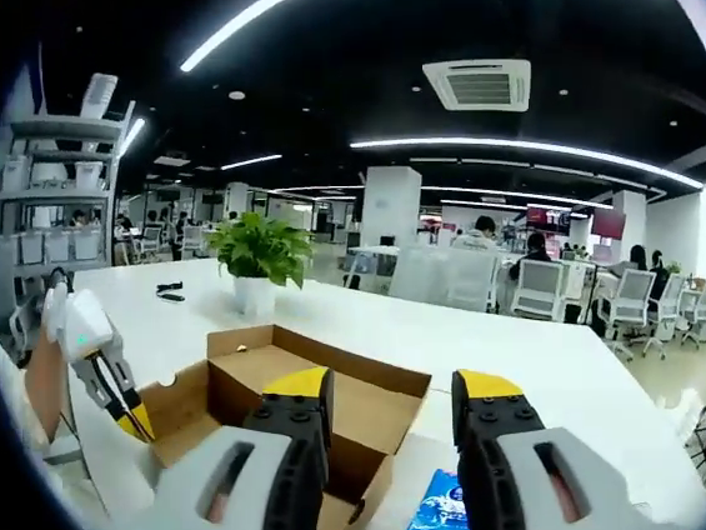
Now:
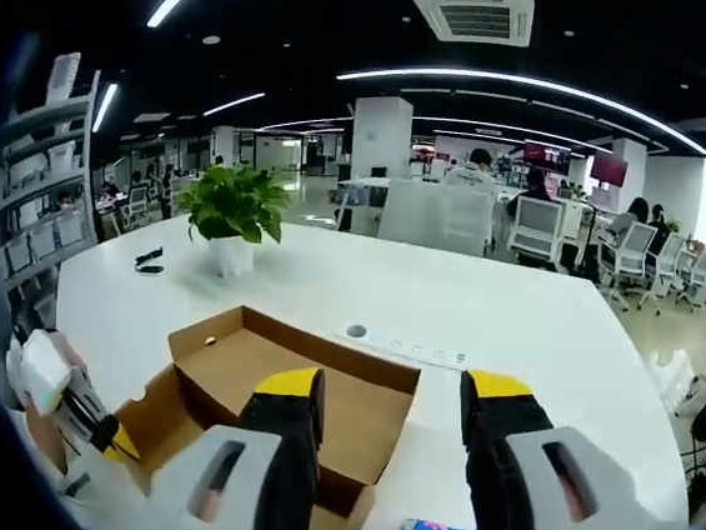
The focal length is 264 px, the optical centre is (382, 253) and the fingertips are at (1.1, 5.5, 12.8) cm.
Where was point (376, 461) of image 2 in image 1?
[393, 438]
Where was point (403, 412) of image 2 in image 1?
[414, 409]
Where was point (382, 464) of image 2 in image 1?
[398, 440]
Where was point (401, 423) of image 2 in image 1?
[412, 415]
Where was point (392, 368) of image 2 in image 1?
[405, 373]
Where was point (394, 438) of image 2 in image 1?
[406, 425]
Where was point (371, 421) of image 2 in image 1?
[386, 413]
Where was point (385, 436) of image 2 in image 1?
[398, 423]
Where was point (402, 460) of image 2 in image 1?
[413, 461]
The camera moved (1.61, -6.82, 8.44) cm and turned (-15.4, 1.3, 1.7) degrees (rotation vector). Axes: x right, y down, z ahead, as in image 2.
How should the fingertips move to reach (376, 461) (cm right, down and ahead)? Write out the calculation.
Match in image 1: (393, 438)
Lens distortion: too large to triangulate
Depth by eye ~ 19.1 cm
Right of the camera ~ -0.6 cm
Down from the camera ~ 19.6 cm
From the fingertips = (right, down, depth) - fingertips = (-0.6, 19.6, 19.1) - (1.1, 5.5, 12.8) = (-1.7, 14.1, 6.3) cm
If I closed now, would that point be between the fingertips? no
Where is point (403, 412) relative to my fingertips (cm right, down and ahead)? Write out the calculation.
Match in image 1: (414, 409)
Lens distortion: large, but it has little effect on this depth
Without the rotation = (414, 409) rotated by (15.4, -1.3, -1.7) degrees = (408, 324)
Shift in y = 324 - 412 = -88 px
Pixels from centre = 324 - 253 = 71 px
Depth = (focal length * move down - pixels from centre * move ahead) / shift = (264 * (-6.82) - 71 * 8.44) / (-88) = (-1800.48 - 599.24) / (-88) = -2399.72 / (-88) = 27.3 cm
Right of the camera ~ 2.5 cm
Down from the camera ~ 19.0 cm
From the fingertips = (right, down, depth) - fingertips = (2.5, 19.0, 27.3) - (1.1, 5.5, 12.8) = (1.4, 13.5, 14.5) cm
If I closed now, would that point be between the fingertips? no
